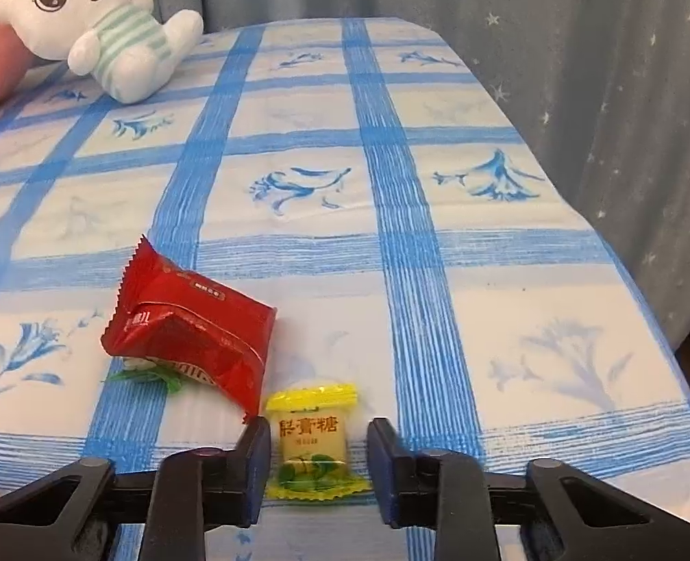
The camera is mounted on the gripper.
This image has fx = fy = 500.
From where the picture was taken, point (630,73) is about 28 in away.
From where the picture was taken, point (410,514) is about 4 in away.
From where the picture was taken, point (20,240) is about 10 in away.
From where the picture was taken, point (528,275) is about 9 in away.
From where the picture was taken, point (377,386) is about 7 in away.
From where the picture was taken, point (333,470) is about 6 in away.
